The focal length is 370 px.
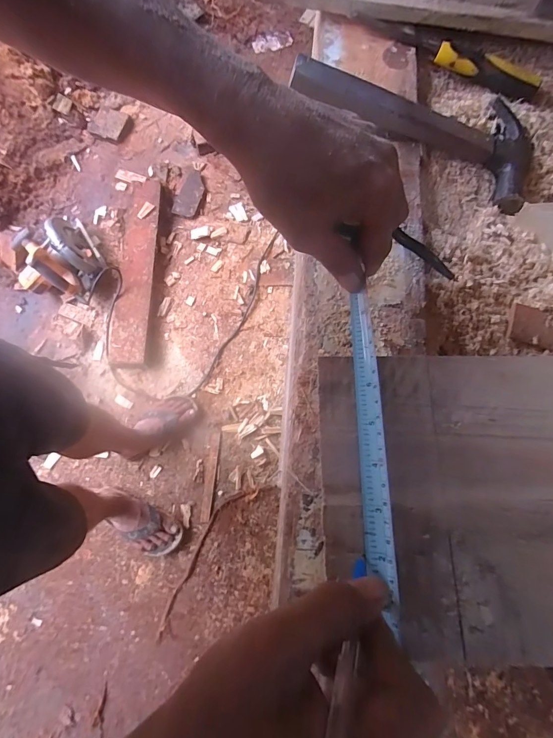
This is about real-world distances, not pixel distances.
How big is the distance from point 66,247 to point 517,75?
3.668 feet

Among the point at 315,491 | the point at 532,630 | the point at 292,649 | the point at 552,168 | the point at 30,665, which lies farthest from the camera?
the point at 30,665

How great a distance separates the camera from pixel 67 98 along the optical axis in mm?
1388

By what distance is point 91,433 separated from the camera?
2.796 feet

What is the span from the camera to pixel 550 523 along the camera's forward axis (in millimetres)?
229

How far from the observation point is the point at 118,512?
0.970 metres

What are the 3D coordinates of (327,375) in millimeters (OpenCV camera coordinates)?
(35, 3, 252)

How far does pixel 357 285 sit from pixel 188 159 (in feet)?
4.658

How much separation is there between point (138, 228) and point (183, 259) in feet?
0.598

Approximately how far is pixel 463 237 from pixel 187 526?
0.994m

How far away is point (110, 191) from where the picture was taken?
1.368m

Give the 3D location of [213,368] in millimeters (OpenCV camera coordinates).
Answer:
(-201, -6, 1172)

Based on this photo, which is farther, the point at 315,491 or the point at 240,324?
the point at 240,324

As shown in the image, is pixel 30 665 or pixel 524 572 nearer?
pixel 524 572

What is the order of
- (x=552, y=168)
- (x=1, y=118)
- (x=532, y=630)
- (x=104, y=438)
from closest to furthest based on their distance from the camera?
(x=532, y=630) → (x=552, y=168) → (x=104, y=438) → (x=1, y=118)

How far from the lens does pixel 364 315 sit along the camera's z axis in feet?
0.843

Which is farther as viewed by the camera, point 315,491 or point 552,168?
point 552,168

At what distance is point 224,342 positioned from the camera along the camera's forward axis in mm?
1195

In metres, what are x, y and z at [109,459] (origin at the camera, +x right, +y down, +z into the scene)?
(-0.492, 0.260, 1.100)

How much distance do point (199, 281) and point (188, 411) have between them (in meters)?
0.455

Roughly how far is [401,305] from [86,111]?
5.630 ft

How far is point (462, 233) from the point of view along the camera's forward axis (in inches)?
15.45

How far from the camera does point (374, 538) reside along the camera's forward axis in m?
0.226
